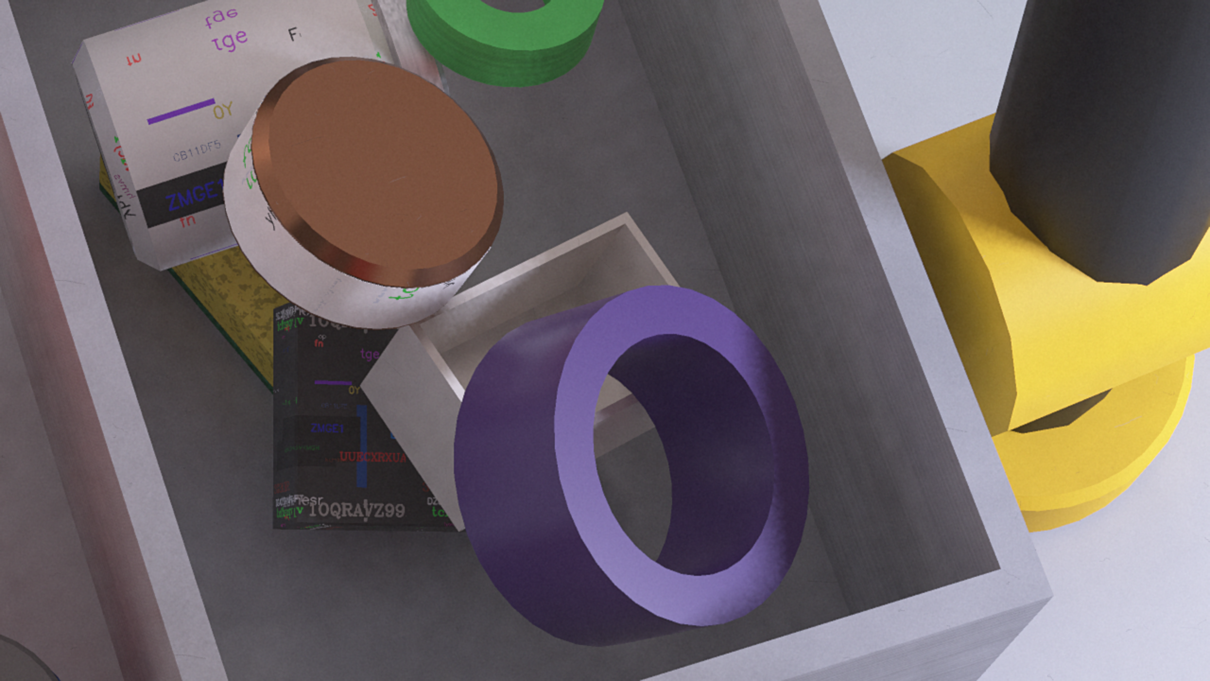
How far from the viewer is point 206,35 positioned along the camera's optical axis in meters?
1.191

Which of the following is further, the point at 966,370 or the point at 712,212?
the point at 712,212

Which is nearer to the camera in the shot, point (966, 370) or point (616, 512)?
point (966, 370)

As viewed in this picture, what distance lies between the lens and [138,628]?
1142 mm

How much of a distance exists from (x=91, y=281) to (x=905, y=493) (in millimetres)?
273

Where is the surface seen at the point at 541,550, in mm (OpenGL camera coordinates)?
(-19, -64, -1104)

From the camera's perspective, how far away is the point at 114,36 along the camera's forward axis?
1.201 m

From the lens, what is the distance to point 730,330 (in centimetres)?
114.9

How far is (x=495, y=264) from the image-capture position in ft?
4.275

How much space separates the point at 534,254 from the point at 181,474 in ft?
0.496

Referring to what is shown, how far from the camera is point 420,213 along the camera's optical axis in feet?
3.733

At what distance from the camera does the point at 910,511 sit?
3.871ft

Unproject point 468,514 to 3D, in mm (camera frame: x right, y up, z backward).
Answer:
(-42, -53, -1121)

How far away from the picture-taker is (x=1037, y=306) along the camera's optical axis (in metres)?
1.151

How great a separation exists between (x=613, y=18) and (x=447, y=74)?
6.7 cm

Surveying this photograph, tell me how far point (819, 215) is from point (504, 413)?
0.461 ft
